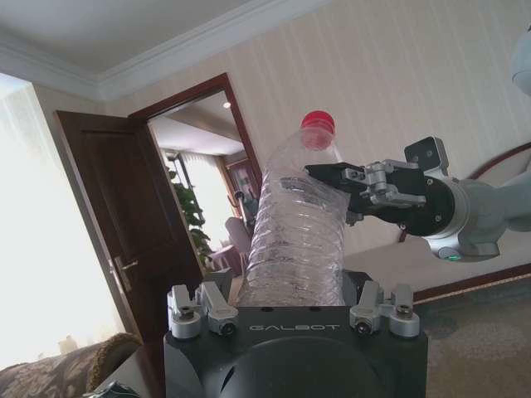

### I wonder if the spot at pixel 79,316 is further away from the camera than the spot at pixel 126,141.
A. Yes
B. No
B. No

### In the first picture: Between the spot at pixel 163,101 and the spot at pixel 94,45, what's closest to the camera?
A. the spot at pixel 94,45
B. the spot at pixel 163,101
A. the spot at pixel 94,45

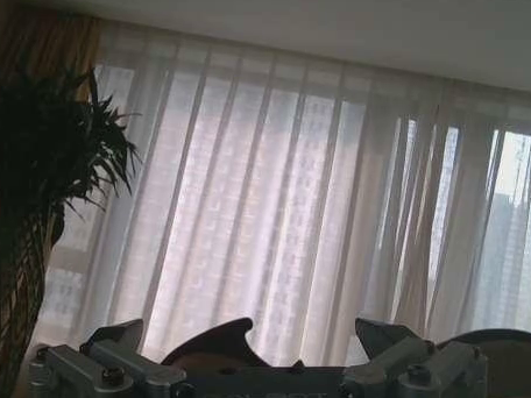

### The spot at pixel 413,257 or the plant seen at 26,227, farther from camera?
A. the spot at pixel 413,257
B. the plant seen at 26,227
A. the spot at pixel 413,257

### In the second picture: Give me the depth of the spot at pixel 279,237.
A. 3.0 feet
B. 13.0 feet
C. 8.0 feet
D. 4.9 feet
C. 8.0 feet

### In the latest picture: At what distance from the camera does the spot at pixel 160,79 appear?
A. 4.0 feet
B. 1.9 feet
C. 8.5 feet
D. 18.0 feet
C. 8.5 feet

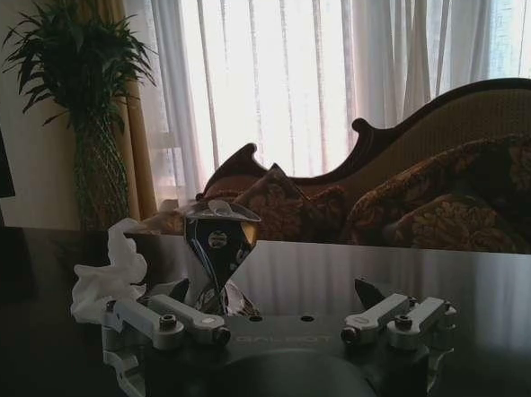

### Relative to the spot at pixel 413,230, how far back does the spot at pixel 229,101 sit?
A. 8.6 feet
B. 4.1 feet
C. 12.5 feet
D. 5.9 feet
B. 4.1 feet

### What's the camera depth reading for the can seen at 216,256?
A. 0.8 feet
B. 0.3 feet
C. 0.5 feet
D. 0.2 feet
A. 0.8 feet

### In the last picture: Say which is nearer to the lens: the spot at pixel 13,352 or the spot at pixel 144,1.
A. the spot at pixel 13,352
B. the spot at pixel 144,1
A. the spot at pixel 13,352

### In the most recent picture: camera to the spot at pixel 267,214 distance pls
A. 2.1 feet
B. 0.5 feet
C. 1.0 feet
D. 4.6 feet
D. 4.6 feet

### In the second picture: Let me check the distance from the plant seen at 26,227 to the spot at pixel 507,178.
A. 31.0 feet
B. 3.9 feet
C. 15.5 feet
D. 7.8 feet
D. 7.8 feet

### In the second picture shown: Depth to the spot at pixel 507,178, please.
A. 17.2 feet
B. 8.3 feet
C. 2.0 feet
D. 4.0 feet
B. 8.3 feet

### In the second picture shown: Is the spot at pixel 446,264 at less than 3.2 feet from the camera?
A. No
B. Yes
A. No

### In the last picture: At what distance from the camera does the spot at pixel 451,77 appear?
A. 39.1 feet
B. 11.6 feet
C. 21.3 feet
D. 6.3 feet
D. 6.3 feet

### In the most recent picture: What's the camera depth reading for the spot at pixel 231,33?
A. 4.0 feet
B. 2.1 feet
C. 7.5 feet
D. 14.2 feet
C. 7.5 feet

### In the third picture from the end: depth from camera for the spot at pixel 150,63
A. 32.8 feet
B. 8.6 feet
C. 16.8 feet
B. 8.6 feet

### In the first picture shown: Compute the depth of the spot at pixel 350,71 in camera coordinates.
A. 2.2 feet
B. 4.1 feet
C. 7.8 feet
C. 7.8 feet

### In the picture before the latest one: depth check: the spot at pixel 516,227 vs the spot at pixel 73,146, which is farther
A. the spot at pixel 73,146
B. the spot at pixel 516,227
B. the spot at pixel 516,227

